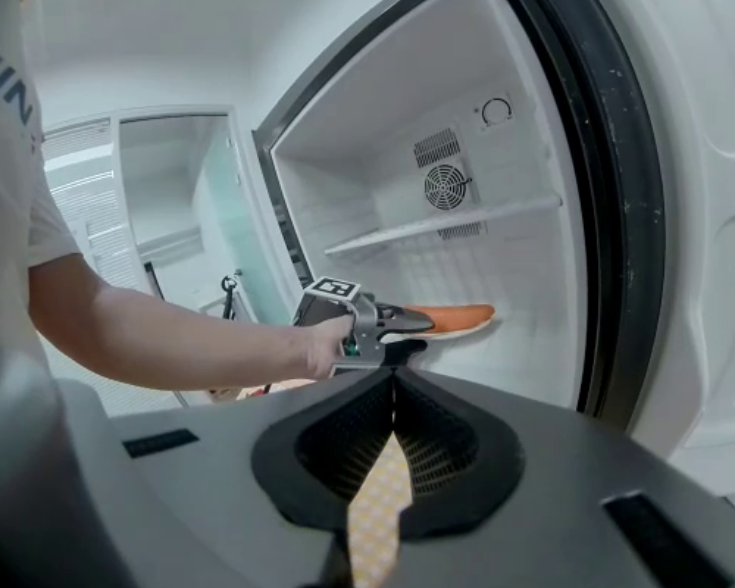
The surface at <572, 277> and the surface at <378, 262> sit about 37.1 centimeters from each other.
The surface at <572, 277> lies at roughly 12.7 centimeters from the camera.
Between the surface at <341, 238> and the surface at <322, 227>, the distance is 4.4 centimeters.
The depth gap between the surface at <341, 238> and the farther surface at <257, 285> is 161.7 centimeters.
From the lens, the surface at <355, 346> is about 25.7 centimeters away.
